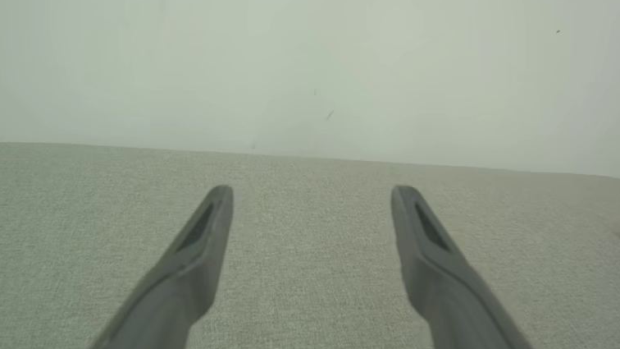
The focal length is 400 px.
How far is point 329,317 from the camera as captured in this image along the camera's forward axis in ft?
0.885

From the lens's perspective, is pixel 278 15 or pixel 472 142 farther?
pixel 472 142

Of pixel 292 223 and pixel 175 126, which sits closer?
pixel 292 223

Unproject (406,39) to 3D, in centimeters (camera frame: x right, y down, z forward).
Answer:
(15.3, -21.5, 62.4)

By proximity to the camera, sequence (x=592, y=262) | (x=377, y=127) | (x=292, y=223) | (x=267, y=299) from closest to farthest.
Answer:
(x=267, y=299) → (x=292, y=223) → (x=592, y=262) → (x=377, y=127)

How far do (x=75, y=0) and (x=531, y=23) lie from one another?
69.7 cm

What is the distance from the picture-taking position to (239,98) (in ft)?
2.020

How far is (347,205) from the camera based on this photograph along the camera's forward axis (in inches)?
15.56

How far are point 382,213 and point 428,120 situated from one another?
1.202ft

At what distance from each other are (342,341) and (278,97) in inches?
17.32

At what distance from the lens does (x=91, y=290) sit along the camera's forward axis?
25.9cm

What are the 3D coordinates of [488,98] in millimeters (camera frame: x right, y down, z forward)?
(319, -136, 709)

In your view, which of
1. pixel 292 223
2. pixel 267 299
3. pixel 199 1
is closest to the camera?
pixel 267 299

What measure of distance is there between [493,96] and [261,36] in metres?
0.425

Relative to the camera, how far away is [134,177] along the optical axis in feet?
1.257

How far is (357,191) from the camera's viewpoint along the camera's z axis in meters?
0.426

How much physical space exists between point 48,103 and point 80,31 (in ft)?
0.386

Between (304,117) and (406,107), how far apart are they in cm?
17.8

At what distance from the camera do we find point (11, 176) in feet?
1.176

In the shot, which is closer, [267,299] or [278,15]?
[267,299]

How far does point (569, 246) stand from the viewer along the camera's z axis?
40.1cm

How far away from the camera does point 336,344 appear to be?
0.254 m

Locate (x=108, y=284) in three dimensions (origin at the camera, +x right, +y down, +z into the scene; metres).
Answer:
(-0.133, 0.072, 0.265)
